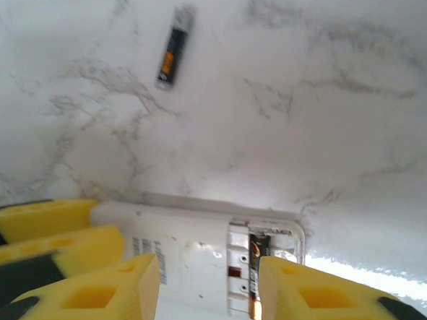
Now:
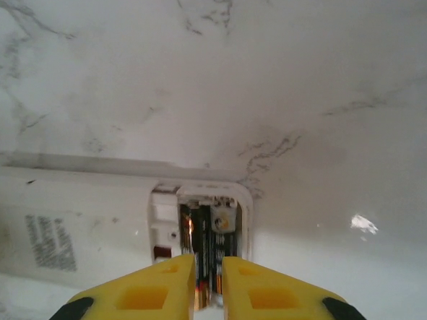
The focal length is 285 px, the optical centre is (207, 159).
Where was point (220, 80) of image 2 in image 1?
[282, 148]
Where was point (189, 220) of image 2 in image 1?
[256, 247]
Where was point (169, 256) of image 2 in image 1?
[238, 276]
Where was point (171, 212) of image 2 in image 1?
[243, 240]
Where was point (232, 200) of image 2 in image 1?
[289, 233]
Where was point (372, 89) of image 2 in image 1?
[395, 160]
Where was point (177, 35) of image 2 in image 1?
[253, 117]
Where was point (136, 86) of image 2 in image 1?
[221, 149]
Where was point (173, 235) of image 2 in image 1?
[243, 258]
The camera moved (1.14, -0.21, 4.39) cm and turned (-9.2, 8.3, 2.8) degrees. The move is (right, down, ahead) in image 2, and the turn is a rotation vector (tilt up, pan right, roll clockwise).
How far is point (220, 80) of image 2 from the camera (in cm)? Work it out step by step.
Match in image 1: (282, 148)
Lens distortion: small
Without the rotation = (282, 148) rotated by (9.2, -8.3, -2.8) degrees = (238, 100)
Parallax in y = 100 - 80 = 20 px
Pixels from centre = 100 - 159 = -59 px
Depth = (focal length * move down - pixels from centre * move ahead) / parallax = (285 * (-0.21) - (-59) * 4.39) / 20 = (-59.85 - (-259.01)) / 20 = 199.16 / 20 = 10.0 cm
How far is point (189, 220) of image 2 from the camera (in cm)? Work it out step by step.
Match in image 1: (256, 247)
Lens distortion: small
Without the rotation = (256, 247) rotated by (9.2, -8.3, -2.8) degrees = (216, 197)
Parallax in x = 216 - 189 = 27 px
Pixels from centre = 216 - 207 = 9 px
Depth = (focal length * move right - pixels from centre * move ahead) / parallax = (285 * 1.14 - 9 * 4.39) / 27 = (324.9 - 39.51) / 27 = 285.39 / 27 = 10.6 cm
